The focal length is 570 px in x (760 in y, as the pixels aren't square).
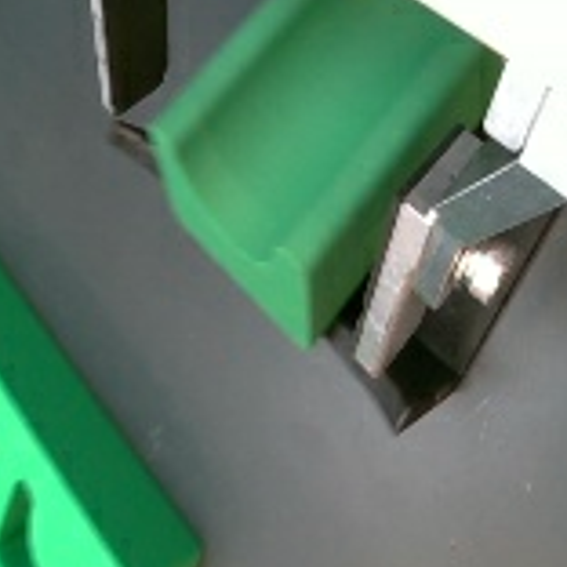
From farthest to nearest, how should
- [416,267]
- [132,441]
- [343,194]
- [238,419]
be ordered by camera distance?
[132,441] → [238,419] → [343,194] → [416,267]

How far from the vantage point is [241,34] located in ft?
0.562

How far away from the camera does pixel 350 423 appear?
233mm

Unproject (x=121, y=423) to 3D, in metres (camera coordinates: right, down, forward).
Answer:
(-0.084, 0.054, 0.286)

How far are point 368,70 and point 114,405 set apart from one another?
0.182 meters

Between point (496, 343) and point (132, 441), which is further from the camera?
point (132, 441)

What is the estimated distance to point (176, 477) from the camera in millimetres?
270

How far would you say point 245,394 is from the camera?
254mm

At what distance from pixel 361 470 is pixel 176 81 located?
0.522 feet

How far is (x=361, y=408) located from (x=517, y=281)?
0.218 feet

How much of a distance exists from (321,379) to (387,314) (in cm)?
11.4

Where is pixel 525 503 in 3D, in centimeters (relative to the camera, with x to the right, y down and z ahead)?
(8.2, 5.7, 20.5)

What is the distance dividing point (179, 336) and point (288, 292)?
130 millimetres

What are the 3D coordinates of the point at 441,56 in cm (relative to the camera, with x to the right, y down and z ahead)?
(4.2, -4.6, 16.3)

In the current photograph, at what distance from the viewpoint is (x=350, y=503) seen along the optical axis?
0.761ft

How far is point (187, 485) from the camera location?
26.7 cm

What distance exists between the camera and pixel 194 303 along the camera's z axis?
0.876 ft

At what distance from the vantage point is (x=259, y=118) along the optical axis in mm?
174

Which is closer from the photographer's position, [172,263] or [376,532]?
[376,532]

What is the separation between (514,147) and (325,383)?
14.4 cm

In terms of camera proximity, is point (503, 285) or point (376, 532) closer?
point (503, 285)

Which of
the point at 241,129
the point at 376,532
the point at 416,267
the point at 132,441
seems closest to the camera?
the point at 416,267

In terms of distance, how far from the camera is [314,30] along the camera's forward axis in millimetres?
183
